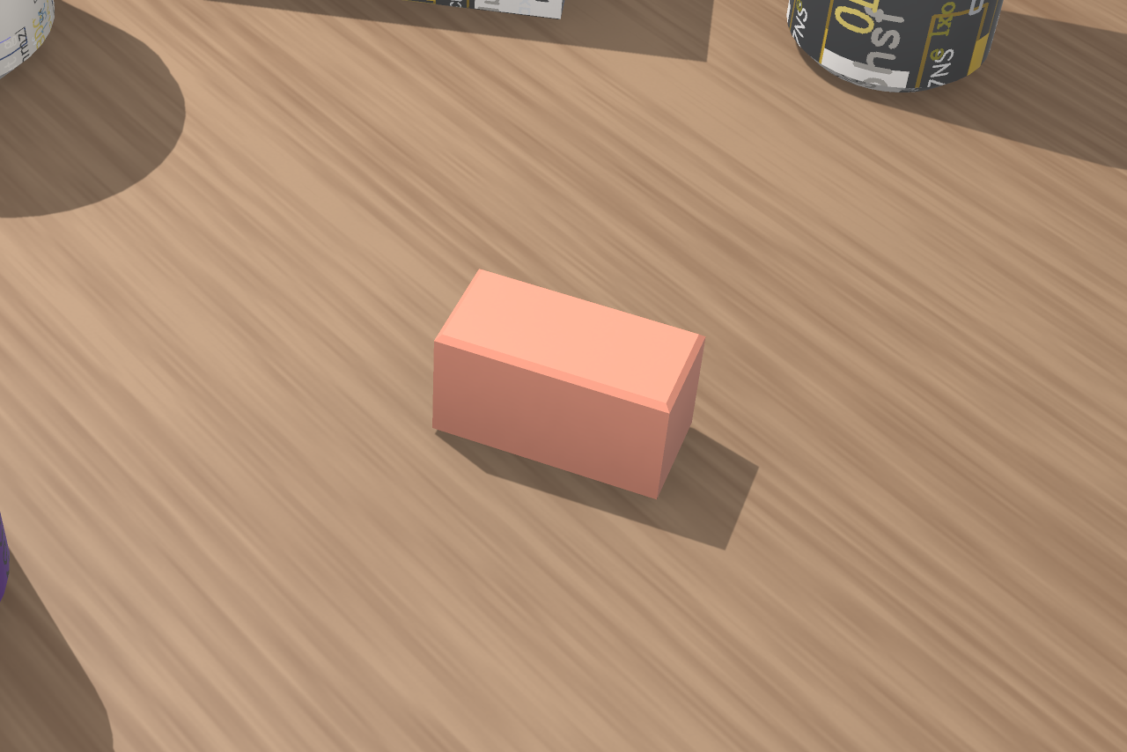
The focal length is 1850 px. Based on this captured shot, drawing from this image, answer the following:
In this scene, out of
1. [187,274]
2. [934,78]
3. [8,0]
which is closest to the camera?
[187,274]

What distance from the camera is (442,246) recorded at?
484mm

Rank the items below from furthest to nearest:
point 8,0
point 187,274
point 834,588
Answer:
1. point 8,0
2. point 187,274
3. point 834,588

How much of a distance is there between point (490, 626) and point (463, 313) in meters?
0.072

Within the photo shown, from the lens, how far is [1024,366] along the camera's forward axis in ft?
1.528

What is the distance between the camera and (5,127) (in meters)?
0.508

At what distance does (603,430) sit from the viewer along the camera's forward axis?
415 mm

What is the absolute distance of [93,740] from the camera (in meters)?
0.371

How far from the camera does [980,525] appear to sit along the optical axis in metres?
0.427

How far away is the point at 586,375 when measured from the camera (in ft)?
1.343

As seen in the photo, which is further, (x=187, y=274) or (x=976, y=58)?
(x=976, y=58)

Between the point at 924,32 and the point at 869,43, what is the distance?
0.051 feet

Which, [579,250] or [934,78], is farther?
[934,78]

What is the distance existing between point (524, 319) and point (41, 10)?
193 millimetres

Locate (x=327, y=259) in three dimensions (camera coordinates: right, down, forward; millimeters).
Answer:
(-61, -30, 478)

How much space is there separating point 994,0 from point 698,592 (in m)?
0.218

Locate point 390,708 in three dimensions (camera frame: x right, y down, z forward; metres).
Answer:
(-0.036, 0.068, 0.381)

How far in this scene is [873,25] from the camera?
52.5cm

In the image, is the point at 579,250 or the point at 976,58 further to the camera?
the point at 976,58

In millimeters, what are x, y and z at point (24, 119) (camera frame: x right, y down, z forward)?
(-149, -71, 511)

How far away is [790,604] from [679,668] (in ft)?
0.103

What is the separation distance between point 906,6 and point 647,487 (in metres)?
0.178

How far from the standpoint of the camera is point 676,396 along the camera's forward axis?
40.8cm
